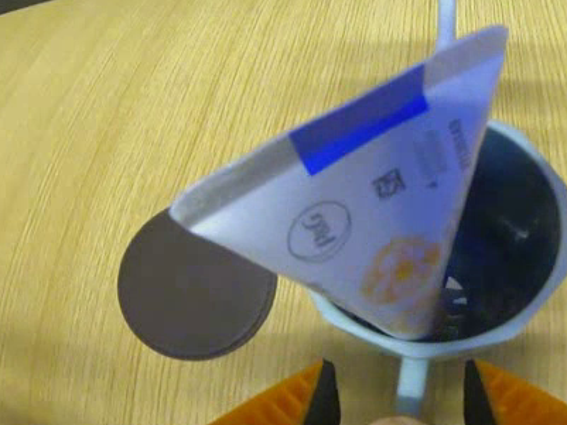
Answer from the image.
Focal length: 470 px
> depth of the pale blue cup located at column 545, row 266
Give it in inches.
About 4.3 inches.
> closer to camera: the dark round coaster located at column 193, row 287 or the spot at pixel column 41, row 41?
Looks like the dark round coaster located at column 193, row 287.
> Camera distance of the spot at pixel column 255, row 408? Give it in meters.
It's about 0.125 meters away.
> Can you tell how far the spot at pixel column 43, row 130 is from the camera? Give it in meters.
0.334 meters or so.
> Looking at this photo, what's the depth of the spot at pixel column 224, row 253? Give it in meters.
It's 0.240 meters away.
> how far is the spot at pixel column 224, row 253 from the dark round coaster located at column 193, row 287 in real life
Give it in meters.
approx 0.027 meters
